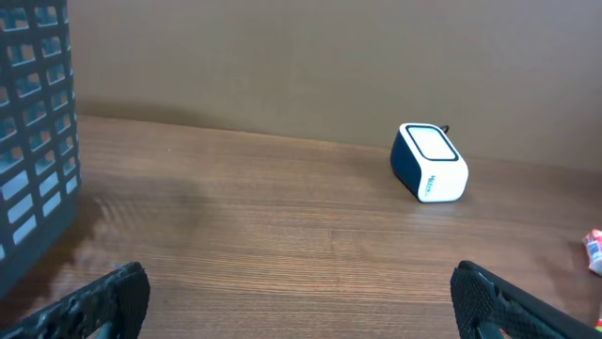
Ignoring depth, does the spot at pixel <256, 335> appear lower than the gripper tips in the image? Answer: Yes
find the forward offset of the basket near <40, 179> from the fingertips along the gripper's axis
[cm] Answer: 16.3 centimetres
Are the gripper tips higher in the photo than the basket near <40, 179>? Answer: No
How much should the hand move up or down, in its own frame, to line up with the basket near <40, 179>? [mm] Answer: Down 51 millimetres
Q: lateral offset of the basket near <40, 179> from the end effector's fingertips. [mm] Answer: Left 229 millimetres
